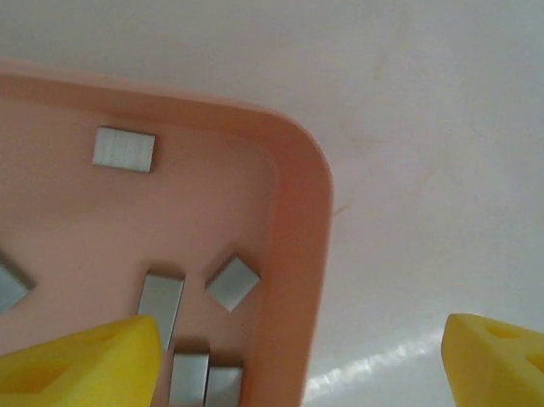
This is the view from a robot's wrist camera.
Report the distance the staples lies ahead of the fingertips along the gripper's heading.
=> 0.033 m.
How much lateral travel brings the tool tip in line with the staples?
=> Maybe 0.048 m to the left.
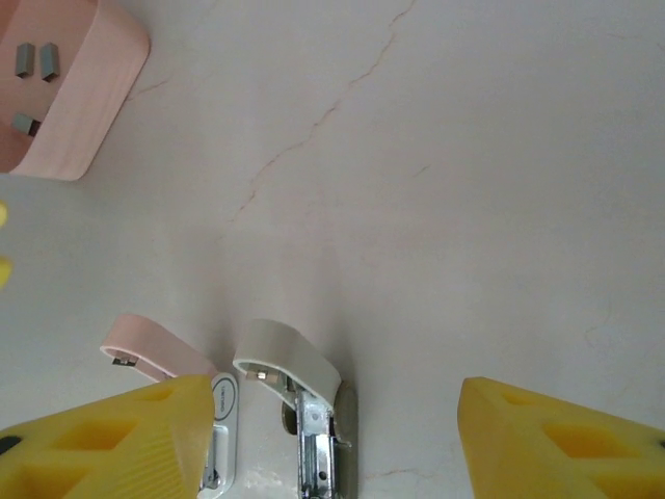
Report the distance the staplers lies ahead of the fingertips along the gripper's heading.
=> 0.038 m.
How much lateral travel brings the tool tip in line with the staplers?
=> Maybe 0.013 m to the left.
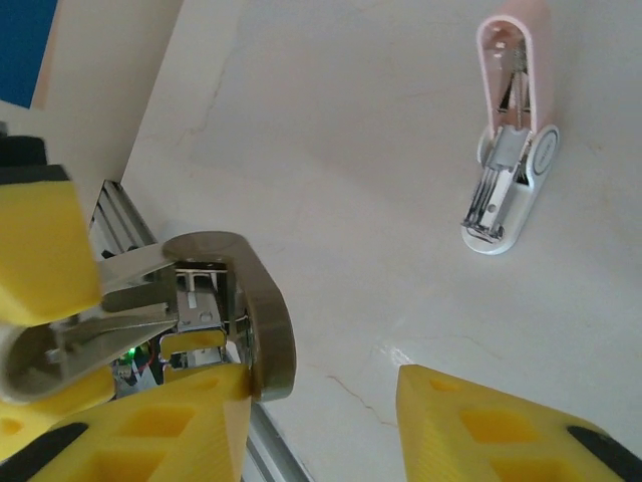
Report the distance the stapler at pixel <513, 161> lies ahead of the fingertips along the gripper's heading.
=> 0.111 m.
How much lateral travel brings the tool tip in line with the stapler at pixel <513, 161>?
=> Maybe 0.087 m to the right.
